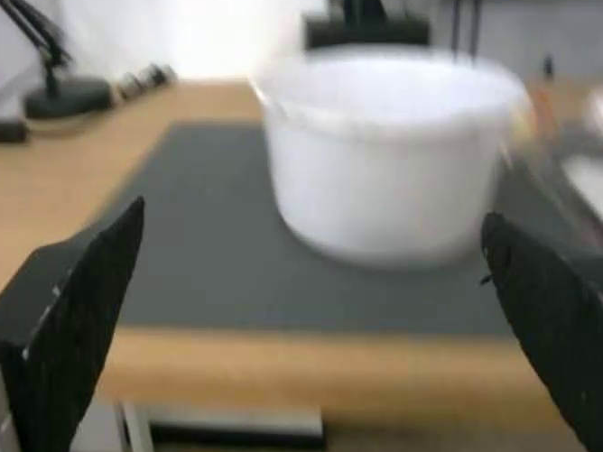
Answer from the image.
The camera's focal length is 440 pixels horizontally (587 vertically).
checking depth order, point (473, 371) or point (78, 134) nearer the camera?
=> point (473, 371)
How far back from the lens is point (542, 14)? Round it.
=> about 287 centimeters
Q: distance between point (78, 134) and point (473, 371)? Round it.
=> about 56 centimeters
distance camera point (405, 40)
Round it.
=> about 70 centimeters
What's the distance between point (99, 16) and point (354, 382)? Round it.
=> about 79 centimeters
Point (52, 7) — depth? Round it.
=> about 79 centimeters
I want to know how far point (354, 382) is from the camera. Round it.
=> about 26 centimeters
